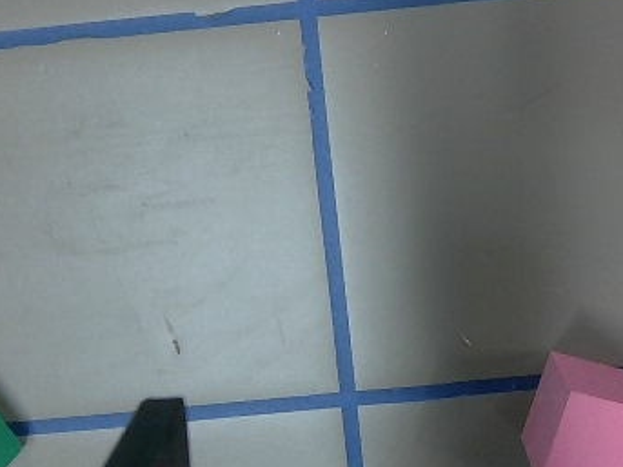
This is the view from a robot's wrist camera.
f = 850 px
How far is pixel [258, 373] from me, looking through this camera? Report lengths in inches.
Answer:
20.6
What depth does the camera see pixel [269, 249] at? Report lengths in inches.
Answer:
19.9
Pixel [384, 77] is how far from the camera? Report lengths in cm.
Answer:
47.5
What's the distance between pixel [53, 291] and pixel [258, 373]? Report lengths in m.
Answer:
0.132
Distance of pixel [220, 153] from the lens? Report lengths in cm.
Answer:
49.4
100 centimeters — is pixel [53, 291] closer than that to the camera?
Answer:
Yes.
